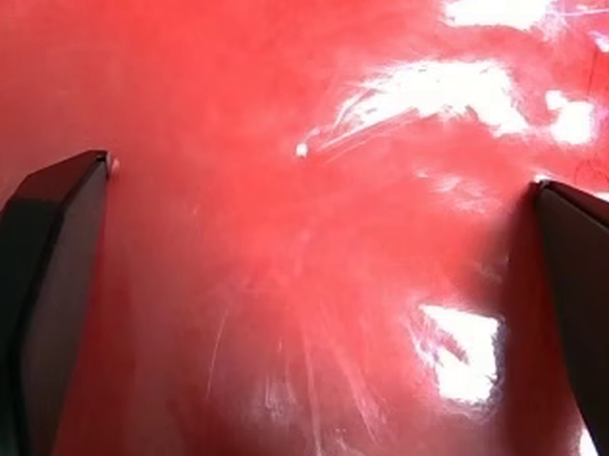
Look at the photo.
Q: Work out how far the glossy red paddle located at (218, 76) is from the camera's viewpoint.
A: 13.5 cm
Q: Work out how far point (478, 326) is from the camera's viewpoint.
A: 13.2 cm
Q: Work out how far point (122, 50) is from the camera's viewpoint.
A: 13.4 cm
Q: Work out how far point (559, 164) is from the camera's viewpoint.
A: 13.9 cm
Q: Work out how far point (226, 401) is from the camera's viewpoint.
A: 12.7 cm
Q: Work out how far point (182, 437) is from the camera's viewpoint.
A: 12.6 cm
